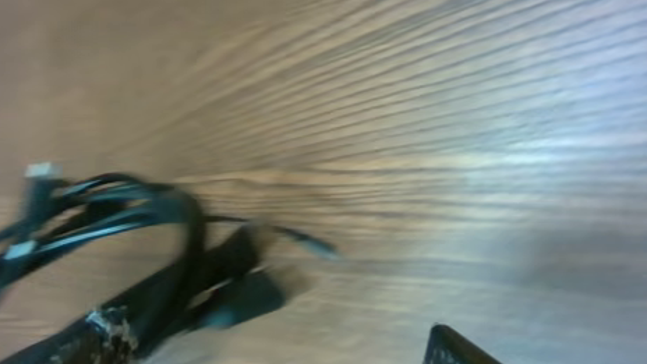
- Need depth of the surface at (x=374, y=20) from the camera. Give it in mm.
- About 331 mm.
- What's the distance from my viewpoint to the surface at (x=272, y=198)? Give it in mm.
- About 375 mm from the camera.
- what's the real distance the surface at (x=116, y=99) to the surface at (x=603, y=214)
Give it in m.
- About 0.444 m.
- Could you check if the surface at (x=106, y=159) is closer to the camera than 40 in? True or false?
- true
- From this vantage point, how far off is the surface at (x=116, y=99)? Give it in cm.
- I'd estimate 47.0 cm.
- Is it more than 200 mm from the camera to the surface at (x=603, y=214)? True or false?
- true
